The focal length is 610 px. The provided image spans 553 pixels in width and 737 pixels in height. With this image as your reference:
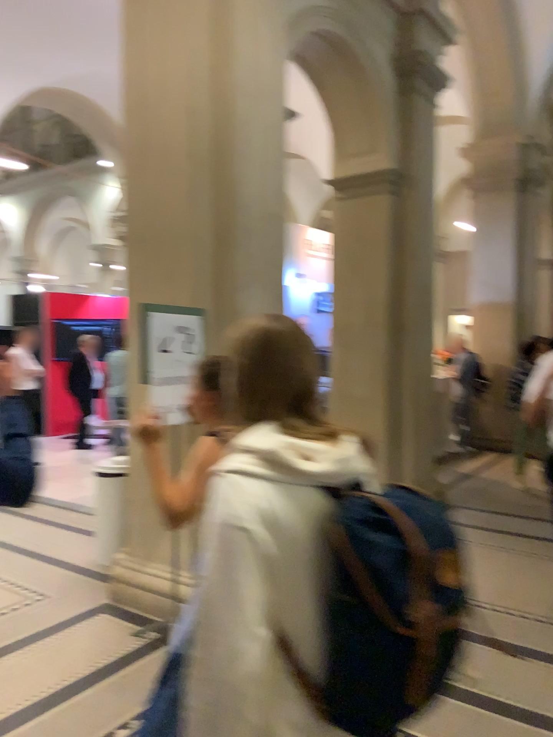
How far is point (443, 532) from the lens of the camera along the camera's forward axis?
1.02 m

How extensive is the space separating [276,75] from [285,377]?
3.31 m

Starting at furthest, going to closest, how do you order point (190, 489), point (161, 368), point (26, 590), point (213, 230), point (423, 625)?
point (26, 590), point (213, 230), point (161, 368), point (190, 489), point (423, 625)

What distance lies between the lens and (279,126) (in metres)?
3.93

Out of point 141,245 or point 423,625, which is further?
point 141,245

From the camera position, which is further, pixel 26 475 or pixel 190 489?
pixel 190 489

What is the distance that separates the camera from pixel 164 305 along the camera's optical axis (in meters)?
3.29

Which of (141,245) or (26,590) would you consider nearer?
(141,245)

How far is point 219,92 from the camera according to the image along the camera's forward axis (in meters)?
3.59

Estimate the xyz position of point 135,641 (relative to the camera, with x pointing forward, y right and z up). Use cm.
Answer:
(327, -76, -147)

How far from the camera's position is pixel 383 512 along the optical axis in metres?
1.02

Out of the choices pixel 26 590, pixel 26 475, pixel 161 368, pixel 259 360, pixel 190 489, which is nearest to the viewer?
pixel 259 360

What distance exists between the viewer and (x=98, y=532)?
445 centimetres

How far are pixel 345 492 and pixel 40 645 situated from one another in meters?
2.90

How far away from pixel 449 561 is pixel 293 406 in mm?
391

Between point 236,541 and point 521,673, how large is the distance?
2.48 metres

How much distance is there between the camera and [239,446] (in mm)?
1129

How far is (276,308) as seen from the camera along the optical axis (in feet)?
12.7

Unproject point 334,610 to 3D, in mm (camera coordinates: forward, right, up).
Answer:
(1041, 96, -415)

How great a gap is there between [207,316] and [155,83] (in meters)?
1.41

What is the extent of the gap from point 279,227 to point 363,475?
308 centimetres

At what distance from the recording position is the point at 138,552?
3.77 m

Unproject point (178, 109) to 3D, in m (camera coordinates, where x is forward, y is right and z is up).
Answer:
(3.55, -0.57, 1.49)
